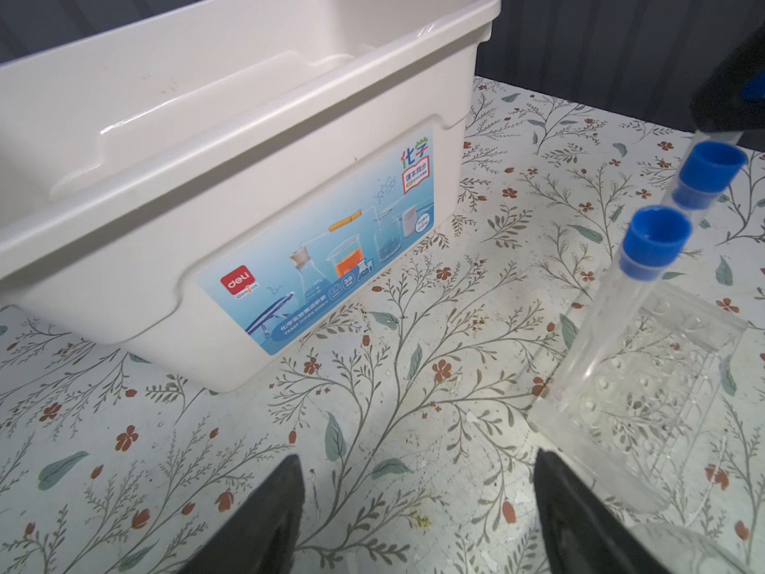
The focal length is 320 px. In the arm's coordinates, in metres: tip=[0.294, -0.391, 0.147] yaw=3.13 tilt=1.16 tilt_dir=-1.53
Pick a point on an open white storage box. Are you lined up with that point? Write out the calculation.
Open white storage box: pixel (208, 199)
Going straight down, the gripper lands at: (438, 523)
Offset right in the picture ≈ -0.096 m
Offset up in the picture ≈ 0.106 m
Picture right, in the arm's axes = (cos(yaw), sin(yaw)) = (cos(3.13), sin(3.13)) = (-1.000, 0.012)
Picture up, in the arm's axes = (-sin(yaw), cos(yaw)) = (-0.012, -1.000)
Move = offset right × picture right + offset up × picture up = -0.096 × (-1.000, 0.012) + 0.106 × (-0.012, -1.000) = (0.095, -0.107) m
New position = tip + move = (0.294, -0.391) + (0.095, -0.107) = (0.389, -0.498) m
Length of the move = √(0.095² + (-0.107)²) = 0.143 m
Lined up (within 0.02 m)? 0.143 ≥ 0.02, so no
